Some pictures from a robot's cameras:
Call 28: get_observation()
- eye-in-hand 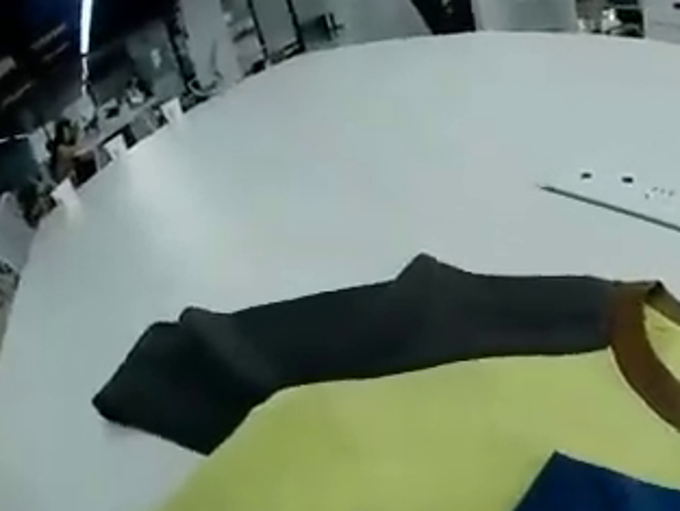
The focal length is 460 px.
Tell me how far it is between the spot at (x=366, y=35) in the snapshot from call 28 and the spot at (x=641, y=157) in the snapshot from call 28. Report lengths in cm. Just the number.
328.0
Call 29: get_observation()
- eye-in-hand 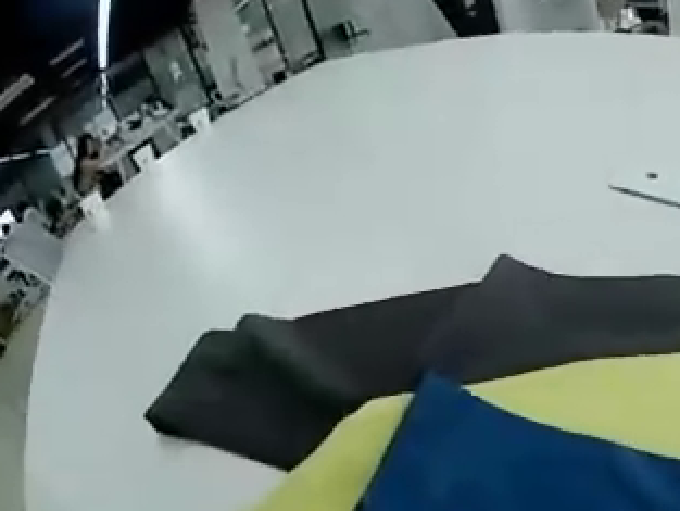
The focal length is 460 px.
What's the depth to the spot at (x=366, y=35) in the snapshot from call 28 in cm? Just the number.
320.0
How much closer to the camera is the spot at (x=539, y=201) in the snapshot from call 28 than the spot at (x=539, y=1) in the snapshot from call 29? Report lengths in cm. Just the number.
198.8
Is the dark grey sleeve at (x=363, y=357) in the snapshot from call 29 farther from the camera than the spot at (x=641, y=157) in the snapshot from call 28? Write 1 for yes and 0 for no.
0
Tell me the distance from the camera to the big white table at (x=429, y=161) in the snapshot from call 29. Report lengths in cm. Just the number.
46.9
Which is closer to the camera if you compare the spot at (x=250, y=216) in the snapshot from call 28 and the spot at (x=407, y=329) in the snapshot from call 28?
spot at (x=407, y=329) in the snapshot from call 28
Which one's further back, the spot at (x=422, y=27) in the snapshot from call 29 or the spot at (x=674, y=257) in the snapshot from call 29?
spot at (x=422, y=27) in the snapshot from call 29
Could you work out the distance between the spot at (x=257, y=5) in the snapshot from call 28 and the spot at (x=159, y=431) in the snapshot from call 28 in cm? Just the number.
669.3
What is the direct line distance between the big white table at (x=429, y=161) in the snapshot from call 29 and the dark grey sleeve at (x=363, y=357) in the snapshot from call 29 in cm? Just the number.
27.3
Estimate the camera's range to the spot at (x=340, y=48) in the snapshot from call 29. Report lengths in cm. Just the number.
582.3
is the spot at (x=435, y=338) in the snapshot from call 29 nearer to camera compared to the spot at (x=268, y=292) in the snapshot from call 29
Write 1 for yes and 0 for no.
1
